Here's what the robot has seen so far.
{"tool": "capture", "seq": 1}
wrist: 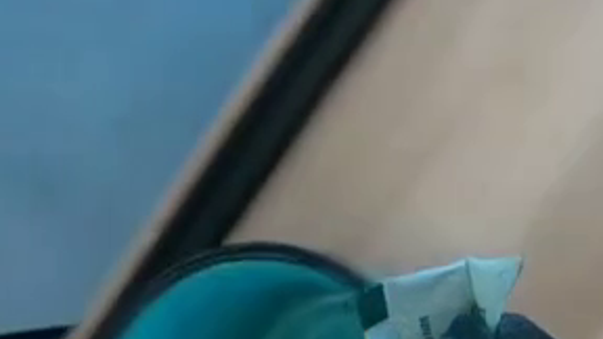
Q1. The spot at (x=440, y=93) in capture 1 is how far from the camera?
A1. around 27.3 centimetres

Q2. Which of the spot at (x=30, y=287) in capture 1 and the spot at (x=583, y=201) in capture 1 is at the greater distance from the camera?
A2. the spot at (x=30, y=287) in capture 1

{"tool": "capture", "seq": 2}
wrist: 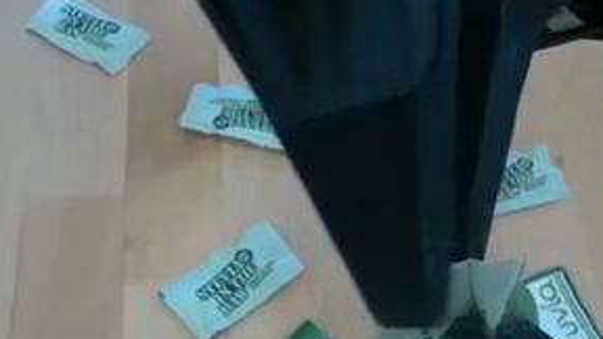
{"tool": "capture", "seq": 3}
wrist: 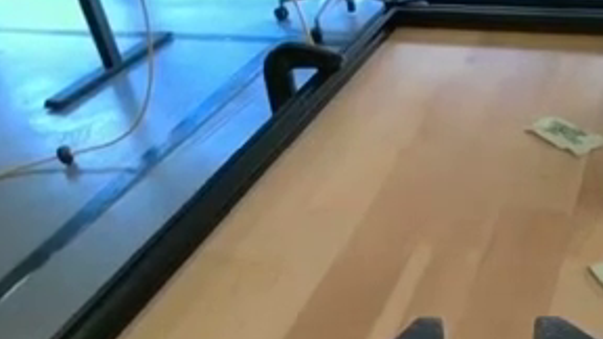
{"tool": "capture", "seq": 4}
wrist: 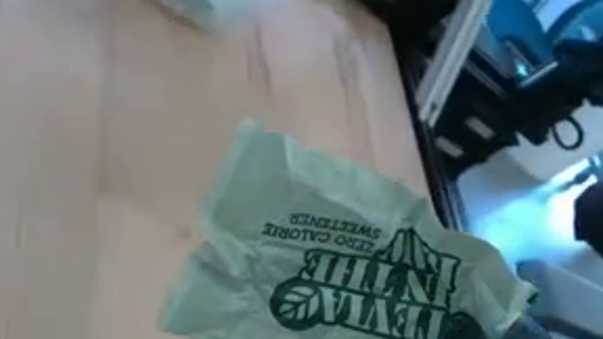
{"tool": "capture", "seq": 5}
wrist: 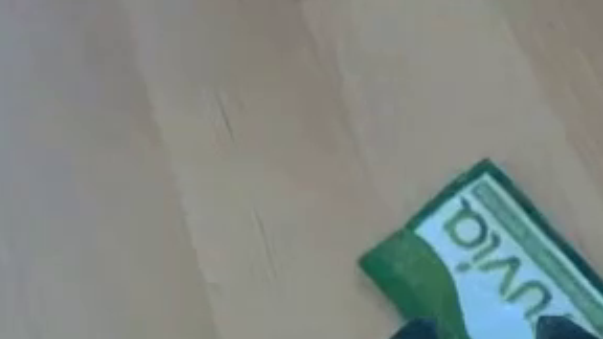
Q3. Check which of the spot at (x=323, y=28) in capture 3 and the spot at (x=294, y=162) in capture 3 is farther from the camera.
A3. the spot at (x=323, y=28) in capture 3

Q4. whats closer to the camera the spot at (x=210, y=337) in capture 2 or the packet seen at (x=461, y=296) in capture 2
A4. the packet seen at (x=461, y=296) in capture 2

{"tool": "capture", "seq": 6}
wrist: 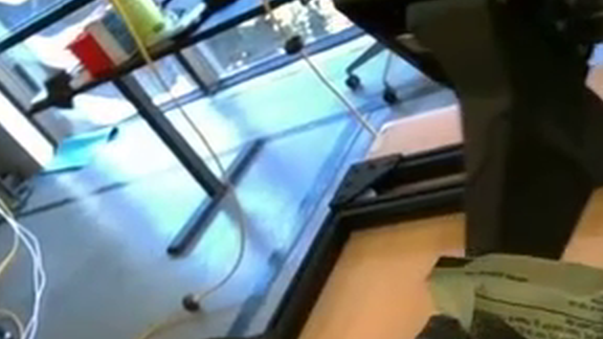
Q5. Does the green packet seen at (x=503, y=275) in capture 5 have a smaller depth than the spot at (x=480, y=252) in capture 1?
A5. yes

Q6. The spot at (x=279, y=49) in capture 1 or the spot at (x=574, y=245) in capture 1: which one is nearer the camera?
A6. the spot at (x=574, y=245) in capture 1

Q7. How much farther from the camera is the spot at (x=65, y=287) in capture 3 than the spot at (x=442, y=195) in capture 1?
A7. 158.7 centimetres

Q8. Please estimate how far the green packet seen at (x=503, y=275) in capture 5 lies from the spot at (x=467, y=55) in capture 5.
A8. around 5.8 centimetres

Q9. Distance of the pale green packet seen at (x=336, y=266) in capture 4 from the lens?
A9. around 11.0 centimetres

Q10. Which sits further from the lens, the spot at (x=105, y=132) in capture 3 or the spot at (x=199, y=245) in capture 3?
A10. the spot at (x=105, y=132) in capture 3

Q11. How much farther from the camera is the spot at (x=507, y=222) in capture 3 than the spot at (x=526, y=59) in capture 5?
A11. 27.8 centimetres

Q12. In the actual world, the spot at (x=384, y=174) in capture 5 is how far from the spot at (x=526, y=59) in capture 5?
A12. around 4.5 centimetres

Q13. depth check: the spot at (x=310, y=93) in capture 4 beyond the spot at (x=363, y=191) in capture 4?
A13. yes

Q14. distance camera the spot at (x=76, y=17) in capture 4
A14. around 34.9 centimetres

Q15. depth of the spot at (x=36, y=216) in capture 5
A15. around 19.0 centimetres

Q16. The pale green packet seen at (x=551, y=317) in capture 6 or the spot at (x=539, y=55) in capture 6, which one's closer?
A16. the pale green packet seen at (x=551, y=317) in capture 6

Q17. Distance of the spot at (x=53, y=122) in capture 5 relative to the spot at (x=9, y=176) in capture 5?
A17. around 1.9 centimetres

